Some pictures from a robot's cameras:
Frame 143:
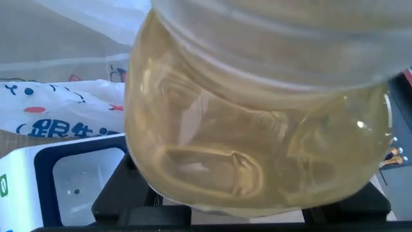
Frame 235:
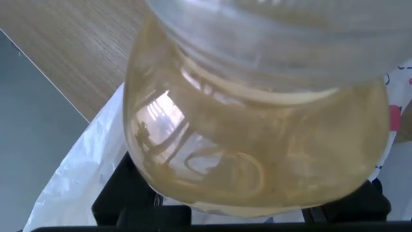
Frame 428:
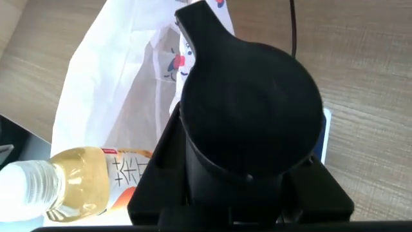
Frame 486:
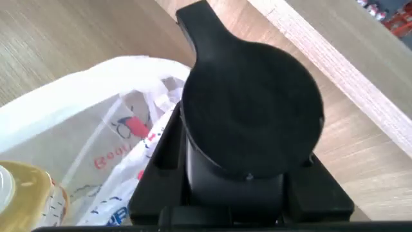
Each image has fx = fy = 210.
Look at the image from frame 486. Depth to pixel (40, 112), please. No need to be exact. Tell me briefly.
Somewhere near 26 cm.
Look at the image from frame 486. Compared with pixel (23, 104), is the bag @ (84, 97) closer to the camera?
No
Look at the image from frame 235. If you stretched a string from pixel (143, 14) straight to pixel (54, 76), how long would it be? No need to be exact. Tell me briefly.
~11 cm
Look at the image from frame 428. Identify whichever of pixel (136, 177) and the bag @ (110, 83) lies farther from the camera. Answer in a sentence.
I'd go with the bag @ (110, 83).
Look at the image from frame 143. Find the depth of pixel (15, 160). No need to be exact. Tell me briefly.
18 cm.
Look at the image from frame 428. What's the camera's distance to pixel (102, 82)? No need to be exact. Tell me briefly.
Maybe 27 cm.
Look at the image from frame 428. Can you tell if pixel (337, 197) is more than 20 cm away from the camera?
No
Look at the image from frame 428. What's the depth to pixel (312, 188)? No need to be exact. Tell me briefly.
Close to 7 cm.
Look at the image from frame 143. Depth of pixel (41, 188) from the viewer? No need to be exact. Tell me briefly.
Looks like 18 cm.
